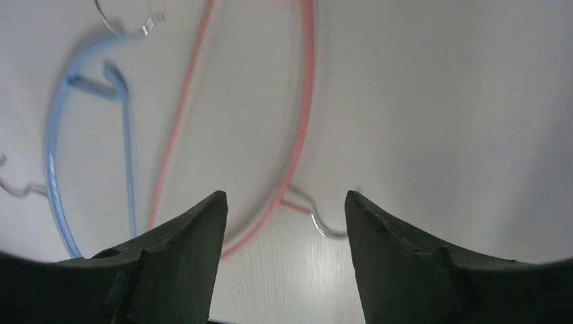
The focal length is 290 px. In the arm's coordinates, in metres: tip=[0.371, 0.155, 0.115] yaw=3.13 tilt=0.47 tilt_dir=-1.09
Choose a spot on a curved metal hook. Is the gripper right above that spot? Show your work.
Curved metal hook: at (329, 233)
Going straight down, the gripper lands at: (316, 124)
Error right in the picture ≈ 0.018 m
Error up in the picture ≈ -0.111 m
Picture right, in the arm's axes = (cos(yaw), sin(yaw)) = (cos(3.13), sin(3.13)) = (-1.000, 0.012)
Picture up, in the arm's axes = (-sin(yaw), cos(yaw)) = (-0.012, -1.000)
Move = error right × picture right + error up × picture up = 0.018 × (-1.000, 0.012) + (-0.111) × (-0.012, -1.000) = (-0.017, 0.111) m
Goal = tip + move = (0.371, 0.155) + (-0.017, 0.111) = (0.354, 0.266) m
Length of the move = √((-0.017)² + 0.111²) = 0.112 m
Lined up (within 0.02 m)? 0.112 ≥ 0.02, so no
